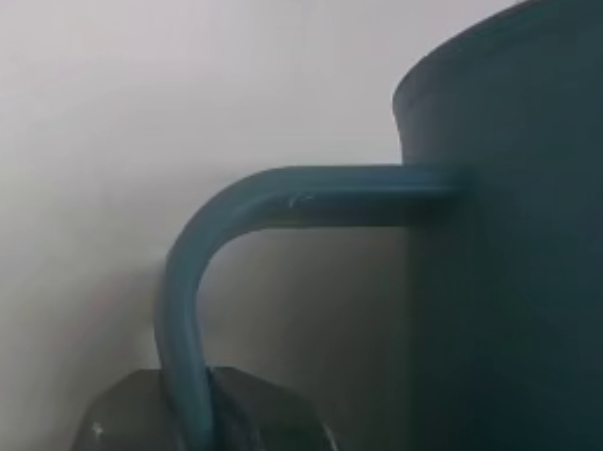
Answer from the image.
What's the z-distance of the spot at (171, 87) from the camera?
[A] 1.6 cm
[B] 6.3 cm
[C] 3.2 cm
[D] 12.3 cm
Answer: [D]
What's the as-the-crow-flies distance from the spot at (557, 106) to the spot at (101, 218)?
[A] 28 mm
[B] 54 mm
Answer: [B]
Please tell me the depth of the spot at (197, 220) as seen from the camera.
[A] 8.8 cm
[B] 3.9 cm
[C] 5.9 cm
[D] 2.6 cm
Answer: [A]
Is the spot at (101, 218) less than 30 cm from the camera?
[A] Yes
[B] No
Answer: [A]
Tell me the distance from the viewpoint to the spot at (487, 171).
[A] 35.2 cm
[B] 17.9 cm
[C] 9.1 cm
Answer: [C]
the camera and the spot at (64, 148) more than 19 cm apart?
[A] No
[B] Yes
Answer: [A]
